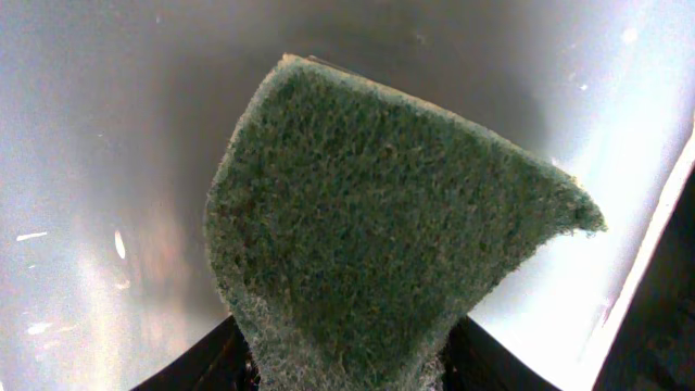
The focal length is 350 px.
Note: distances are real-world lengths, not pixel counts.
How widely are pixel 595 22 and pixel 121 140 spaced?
0.107 m

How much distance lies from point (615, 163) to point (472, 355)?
6.0 centimetres

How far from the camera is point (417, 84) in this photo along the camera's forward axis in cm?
7.8

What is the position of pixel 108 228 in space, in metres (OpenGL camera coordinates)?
(-0.058, -0.008, -0.084)

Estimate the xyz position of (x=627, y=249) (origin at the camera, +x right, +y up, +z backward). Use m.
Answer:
(0.075, -0.014, -0.094)

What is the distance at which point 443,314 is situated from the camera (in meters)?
0.071

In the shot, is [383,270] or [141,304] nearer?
[383,270]

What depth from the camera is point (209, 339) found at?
7.0 cm

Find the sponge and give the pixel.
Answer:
(379, 217)

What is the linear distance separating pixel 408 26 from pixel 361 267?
0.051 meters

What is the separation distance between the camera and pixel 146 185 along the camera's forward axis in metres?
0.081

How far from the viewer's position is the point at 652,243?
0.302 ft

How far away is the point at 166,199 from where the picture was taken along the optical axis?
0.272ft

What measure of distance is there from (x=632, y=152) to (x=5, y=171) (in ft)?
0.481

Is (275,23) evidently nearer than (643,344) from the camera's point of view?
Yes

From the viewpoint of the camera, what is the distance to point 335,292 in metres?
0.070

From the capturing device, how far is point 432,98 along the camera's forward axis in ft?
0.261
